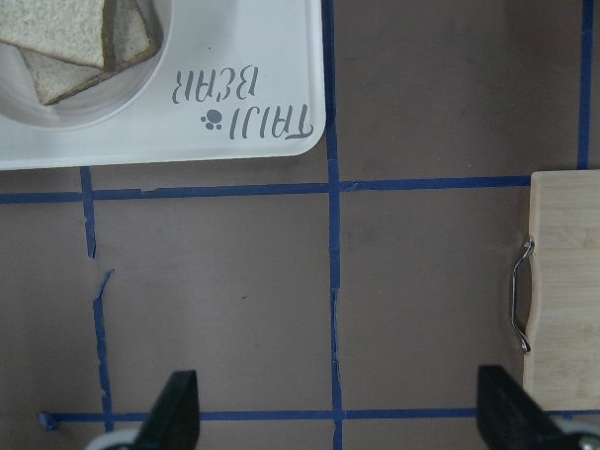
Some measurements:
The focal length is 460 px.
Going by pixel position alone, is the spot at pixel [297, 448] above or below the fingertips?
below
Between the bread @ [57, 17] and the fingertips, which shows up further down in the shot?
the fingertips
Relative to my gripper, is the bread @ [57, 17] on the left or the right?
left
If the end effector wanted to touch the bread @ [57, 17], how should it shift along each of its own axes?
left by 21.2 cm; up by 19.5 cm; forward by 23.2 cm
